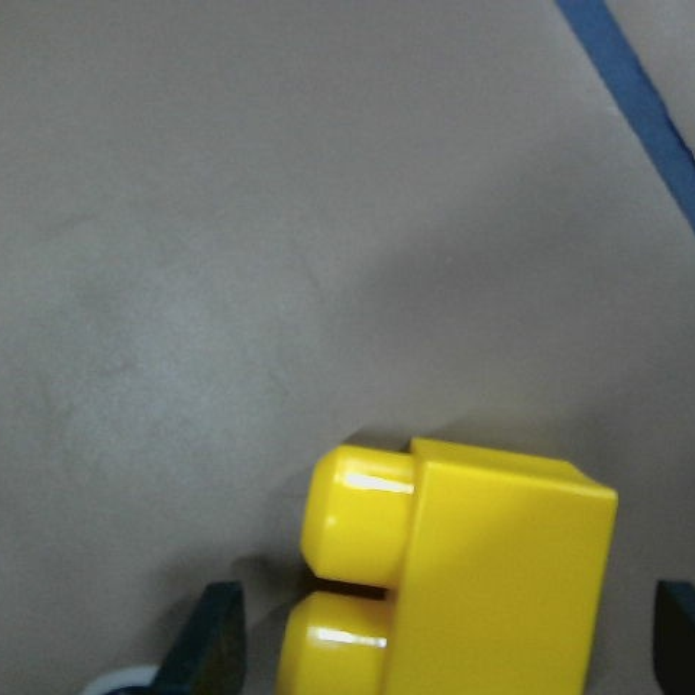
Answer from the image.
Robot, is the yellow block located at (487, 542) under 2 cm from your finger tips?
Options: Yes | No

No

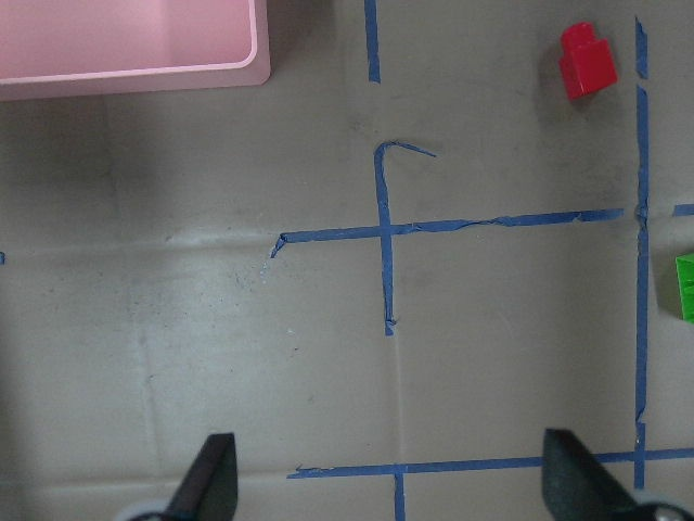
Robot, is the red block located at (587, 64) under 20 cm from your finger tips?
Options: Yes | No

No

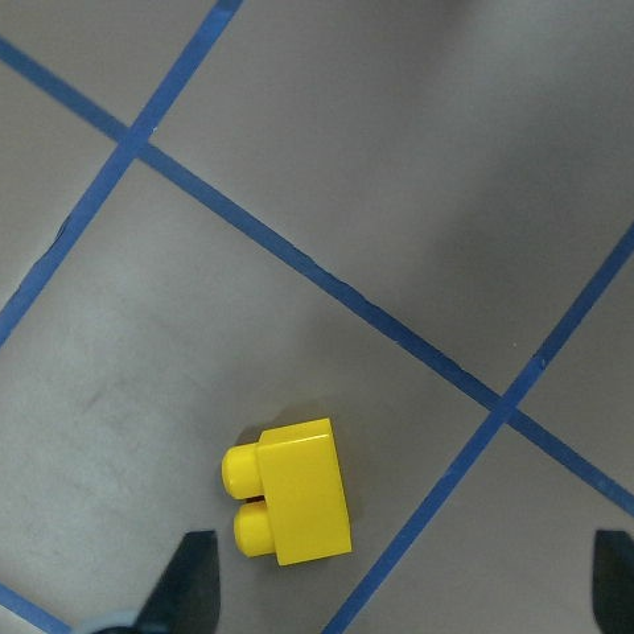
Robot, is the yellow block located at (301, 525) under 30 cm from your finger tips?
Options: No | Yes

Yes

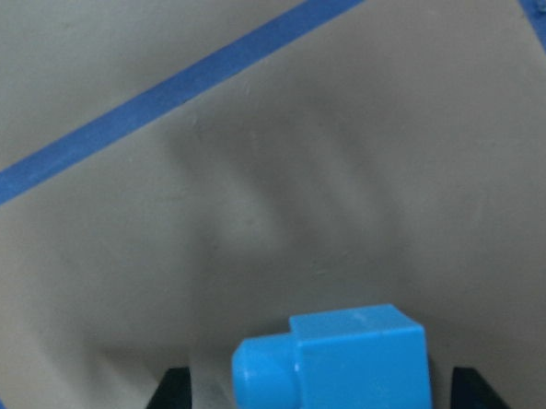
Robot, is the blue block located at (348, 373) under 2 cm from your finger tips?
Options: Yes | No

No

